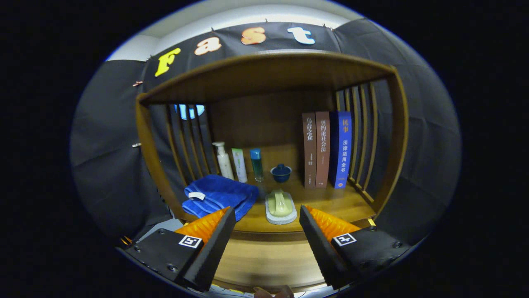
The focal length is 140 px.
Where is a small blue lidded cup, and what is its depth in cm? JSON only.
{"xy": [281, 172], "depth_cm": 45.5}
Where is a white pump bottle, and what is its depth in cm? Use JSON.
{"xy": [223, 160], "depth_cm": 48.3}
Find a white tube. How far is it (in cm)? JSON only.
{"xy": [239, 164], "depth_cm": 48.8}
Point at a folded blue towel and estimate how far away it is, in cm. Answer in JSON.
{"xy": [219, 196], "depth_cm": 31.7}
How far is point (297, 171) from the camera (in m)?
0.537
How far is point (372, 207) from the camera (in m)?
0.244
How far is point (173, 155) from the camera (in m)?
0.321
